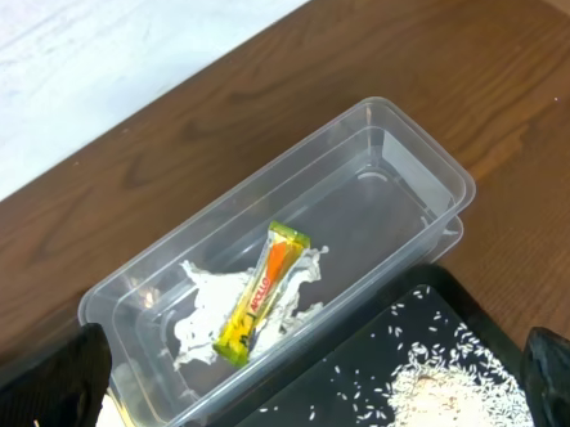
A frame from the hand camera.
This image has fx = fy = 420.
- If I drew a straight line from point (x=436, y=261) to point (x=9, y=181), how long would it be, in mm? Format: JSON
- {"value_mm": 516}
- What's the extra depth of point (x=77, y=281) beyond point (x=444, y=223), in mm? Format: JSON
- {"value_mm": 137}
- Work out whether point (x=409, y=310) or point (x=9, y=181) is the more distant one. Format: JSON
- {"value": "point (x=9, y=181)"}
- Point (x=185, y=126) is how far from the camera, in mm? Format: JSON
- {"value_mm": 542}
